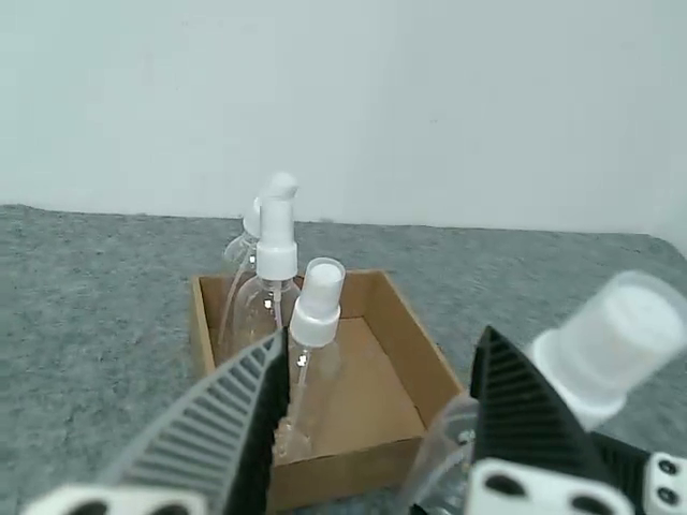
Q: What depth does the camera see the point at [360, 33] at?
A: 46.7 centimetres
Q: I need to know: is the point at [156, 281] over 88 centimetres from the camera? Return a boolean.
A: false
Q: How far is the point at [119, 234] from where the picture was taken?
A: 47.8 centimetres
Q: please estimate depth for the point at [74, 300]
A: 40.8 centimetres
